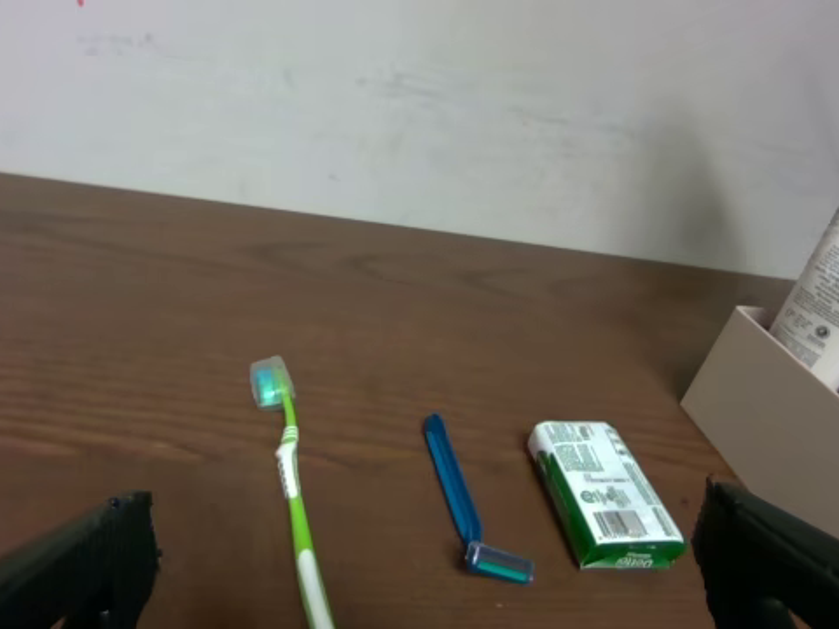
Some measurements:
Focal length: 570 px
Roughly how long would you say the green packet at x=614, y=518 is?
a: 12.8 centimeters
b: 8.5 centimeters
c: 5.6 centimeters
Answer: b: 8.5 centimeters
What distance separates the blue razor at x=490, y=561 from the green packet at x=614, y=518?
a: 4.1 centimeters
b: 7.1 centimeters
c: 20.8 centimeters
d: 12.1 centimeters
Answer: b: 7.1 centimeters
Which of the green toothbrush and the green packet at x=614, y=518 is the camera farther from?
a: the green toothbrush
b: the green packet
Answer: a: the green toothbrush
